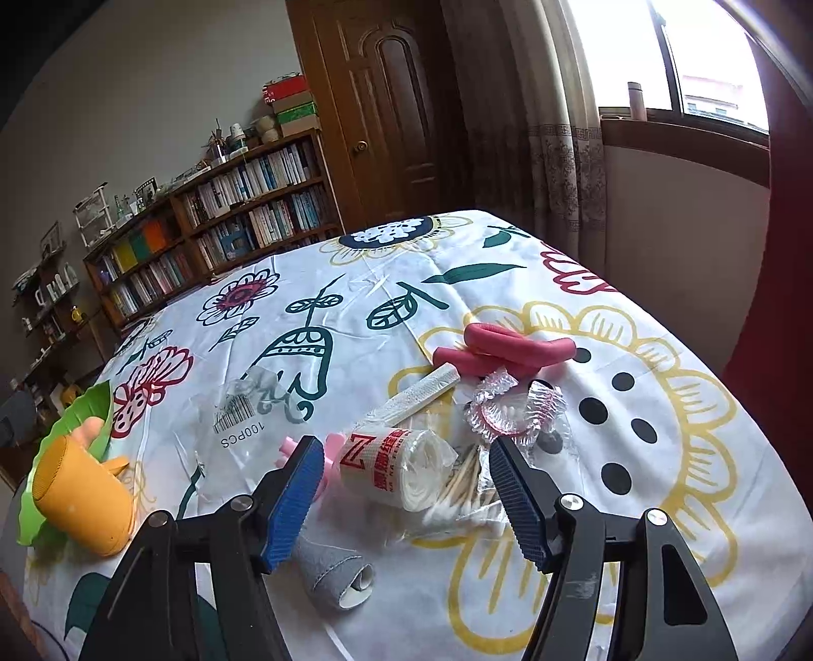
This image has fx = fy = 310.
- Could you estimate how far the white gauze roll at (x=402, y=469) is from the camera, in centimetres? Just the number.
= 12.2
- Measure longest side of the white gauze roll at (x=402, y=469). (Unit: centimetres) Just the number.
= 5.1
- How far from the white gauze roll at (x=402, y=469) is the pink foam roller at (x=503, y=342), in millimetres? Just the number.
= 110
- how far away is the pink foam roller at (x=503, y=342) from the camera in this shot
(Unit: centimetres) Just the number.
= 19.3
